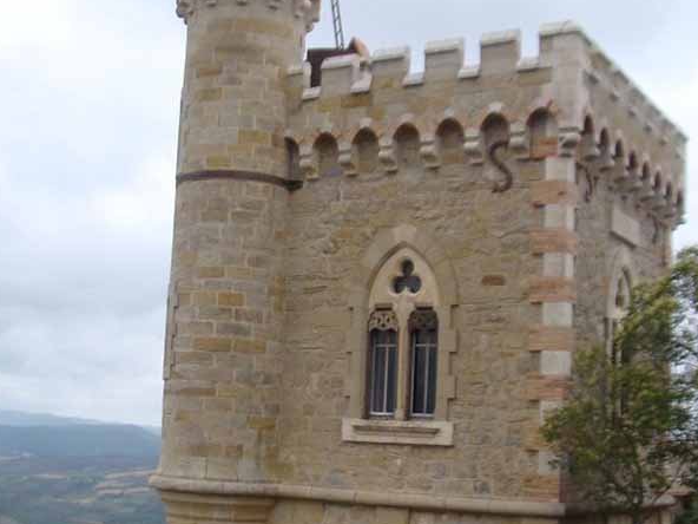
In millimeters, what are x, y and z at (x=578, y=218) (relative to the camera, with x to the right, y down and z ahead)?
(2922, -549, 15647)

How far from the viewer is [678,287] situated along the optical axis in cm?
1490

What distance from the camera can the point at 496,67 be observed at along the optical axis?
15.7 metres

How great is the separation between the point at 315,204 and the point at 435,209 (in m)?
1.89

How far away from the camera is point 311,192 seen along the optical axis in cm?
1715

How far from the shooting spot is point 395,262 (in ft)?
53.6

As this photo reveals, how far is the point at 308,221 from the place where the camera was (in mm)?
17085

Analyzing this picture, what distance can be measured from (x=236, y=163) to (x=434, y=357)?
388cm

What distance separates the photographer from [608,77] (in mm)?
16491

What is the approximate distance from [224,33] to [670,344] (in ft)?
24.5

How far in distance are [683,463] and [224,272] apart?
6473mm

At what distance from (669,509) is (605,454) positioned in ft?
15.9

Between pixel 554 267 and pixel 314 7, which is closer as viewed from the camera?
pixel 554 267

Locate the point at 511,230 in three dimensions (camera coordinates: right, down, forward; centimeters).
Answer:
(204, -39, 1543)

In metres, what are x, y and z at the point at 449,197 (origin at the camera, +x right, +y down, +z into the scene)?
(1.32, -0.84, 15.99)

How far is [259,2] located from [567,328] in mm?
6451

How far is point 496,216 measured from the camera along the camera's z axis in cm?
1555

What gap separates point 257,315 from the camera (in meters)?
16.7

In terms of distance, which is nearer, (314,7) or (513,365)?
(513,365)

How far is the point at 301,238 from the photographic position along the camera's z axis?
673 inches
